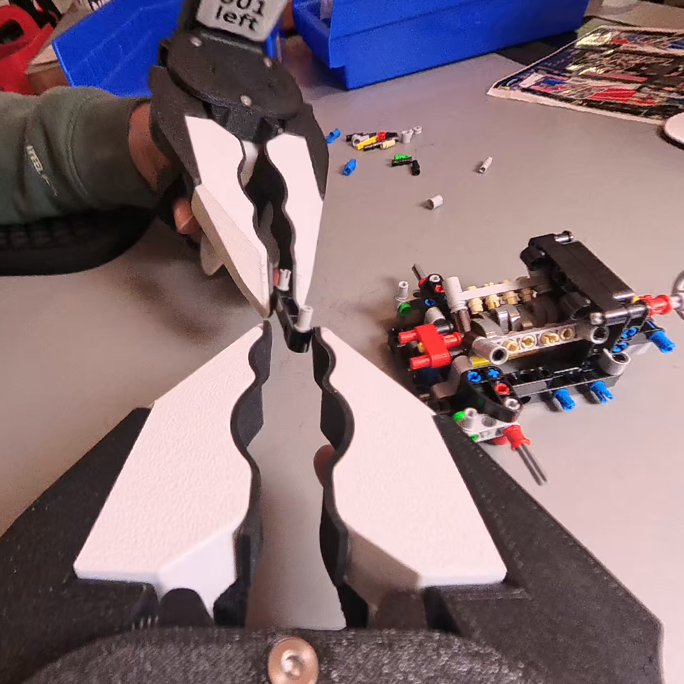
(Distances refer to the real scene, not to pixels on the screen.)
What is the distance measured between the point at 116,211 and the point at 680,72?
492 mm

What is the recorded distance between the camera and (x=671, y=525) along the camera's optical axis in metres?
0.161

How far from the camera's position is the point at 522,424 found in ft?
0.631

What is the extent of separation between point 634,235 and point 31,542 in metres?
0.317

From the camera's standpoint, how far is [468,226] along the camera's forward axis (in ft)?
0.975

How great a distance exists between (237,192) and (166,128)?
0.142 feet

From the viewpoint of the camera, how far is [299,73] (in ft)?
1.835

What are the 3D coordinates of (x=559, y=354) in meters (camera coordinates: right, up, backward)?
(0.089, -0.006, -0.191)

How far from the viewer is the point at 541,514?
0.246 feet

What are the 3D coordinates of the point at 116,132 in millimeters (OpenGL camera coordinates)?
(-154, 141, -281)

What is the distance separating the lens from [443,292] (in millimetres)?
215

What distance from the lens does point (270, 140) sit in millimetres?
221

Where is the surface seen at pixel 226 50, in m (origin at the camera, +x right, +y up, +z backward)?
(-0.063, 0.153, -0.230)

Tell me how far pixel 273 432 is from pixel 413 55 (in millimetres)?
462

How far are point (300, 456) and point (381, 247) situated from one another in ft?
0.519

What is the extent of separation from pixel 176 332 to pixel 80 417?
73 millimetres

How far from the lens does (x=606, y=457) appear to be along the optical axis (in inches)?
7.08

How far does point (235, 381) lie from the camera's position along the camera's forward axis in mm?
102
